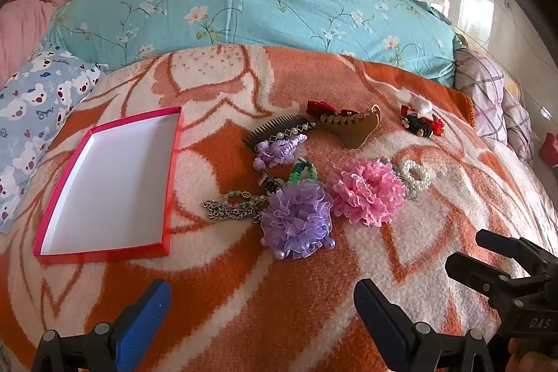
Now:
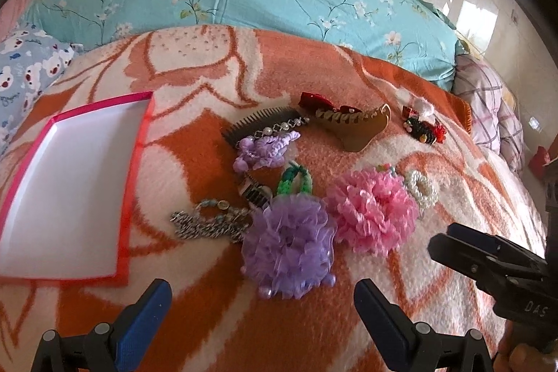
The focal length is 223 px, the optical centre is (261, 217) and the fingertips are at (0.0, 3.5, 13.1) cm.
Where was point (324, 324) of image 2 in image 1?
[327, 279]
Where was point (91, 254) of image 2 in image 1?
[137, 235]
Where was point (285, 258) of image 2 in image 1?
[294, 226]
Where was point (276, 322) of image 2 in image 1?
[289, 279]
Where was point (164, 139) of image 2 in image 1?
[194, 145]
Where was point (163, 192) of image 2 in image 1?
[197, 186]
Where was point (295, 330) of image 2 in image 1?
[303, 284]
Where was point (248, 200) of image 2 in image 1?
[266, 189]
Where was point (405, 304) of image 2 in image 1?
[398, 266]
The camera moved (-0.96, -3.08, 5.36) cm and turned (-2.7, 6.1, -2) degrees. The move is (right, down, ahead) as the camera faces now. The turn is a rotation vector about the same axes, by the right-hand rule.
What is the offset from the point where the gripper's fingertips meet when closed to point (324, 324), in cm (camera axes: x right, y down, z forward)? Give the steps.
Same point in image 1: (327, 279)
Lens distortion: too large to triangulate
Estimated depth ~ 15.0 cm
Right of the camera ~ 4.7 cm
Down from the camera ~ 8.1 cm
Offset = (right, down, depth) - fingertips = (4.7, 8.1, 15.0) - (0.0, 3.5, 13.1) = (4.7, 4.6, 1.9) cm
If I closed now, would that point be between the fingertips? no
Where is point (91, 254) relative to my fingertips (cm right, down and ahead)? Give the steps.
Same point in image 1: (137, 235)
Lens distortion: too large to triangulate
Estimated depth ~ 16.4 cm
Right of the camera ~ -16.2 cm
Down from the camera ~ 3.6 cm
Offset = (right, down, depth) - fingertips = (-16.2, 3.6, 16.4) - (0.0, 3.5, 13.1) = (-16.2, 0.1, 3.3) cm
If I closed now, would that point be between the fingertips? no
